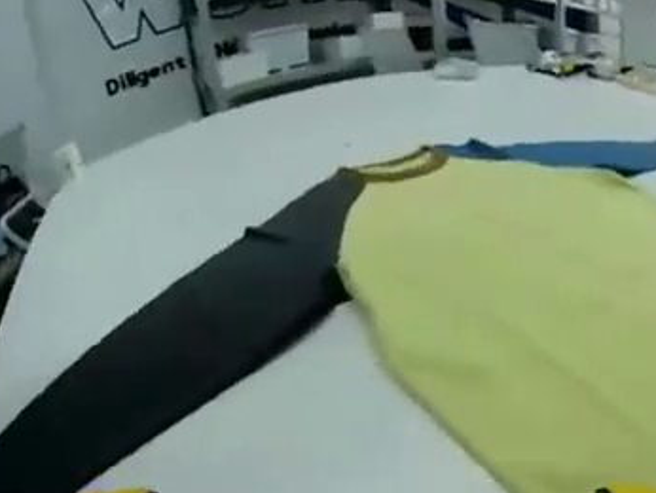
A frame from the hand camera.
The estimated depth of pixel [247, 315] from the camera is 25.8 centimeters.
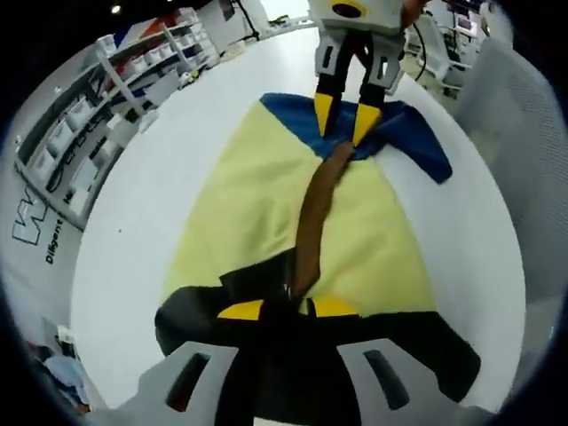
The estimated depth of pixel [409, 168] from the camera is 14.8 centimeters.
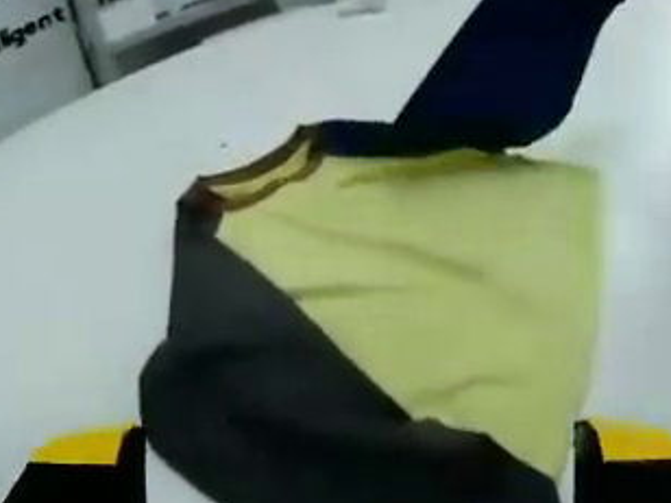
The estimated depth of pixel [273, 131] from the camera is 53.2 centimeters.
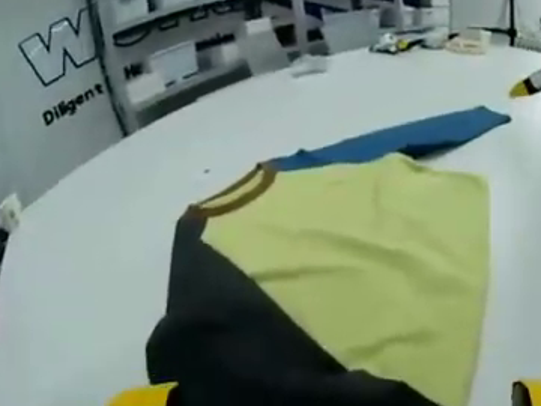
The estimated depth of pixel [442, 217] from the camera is 28.6 centimeters.
